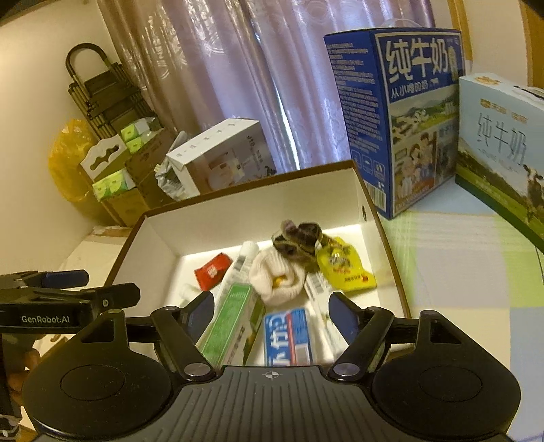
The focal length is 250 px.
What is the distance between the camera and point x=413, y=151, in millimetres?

308 millimetres

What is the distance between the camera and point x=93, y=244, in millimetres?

1245 millimetres

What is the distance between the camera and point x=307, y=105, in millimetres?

1226 millimetres

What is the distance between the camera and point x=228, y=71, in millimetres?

1191 millimetres

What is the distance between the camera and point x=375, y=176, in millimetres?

345 millimetres

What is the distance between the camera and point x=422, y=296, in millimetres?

268 millimetres

